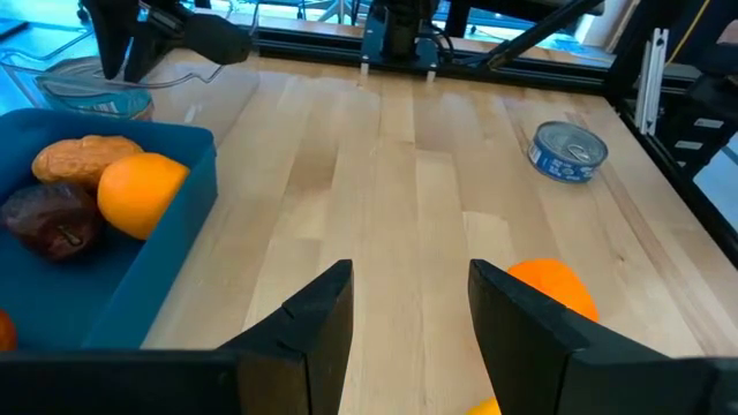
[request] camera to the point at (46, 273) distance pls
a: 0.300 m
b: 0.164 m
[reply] a
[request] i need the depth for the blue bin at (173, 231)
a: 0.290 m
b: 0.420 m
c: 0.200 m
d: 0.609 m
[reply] a
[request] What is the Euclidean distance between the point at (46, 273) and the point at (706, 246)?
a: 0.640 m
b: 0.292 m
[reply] a
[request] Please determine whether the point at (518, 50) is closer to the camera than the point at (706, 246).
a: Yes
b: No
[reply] b
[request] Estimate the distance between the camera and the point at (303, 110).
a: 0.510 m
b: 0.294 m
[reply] a
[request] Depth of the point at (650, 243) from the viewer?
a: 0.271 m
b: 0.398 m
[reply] b
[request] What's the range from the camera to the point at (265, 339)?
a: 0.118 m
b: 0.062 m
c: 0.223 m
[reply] b
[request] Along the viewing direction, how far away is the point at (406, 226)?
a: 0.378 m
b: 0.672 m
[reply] a
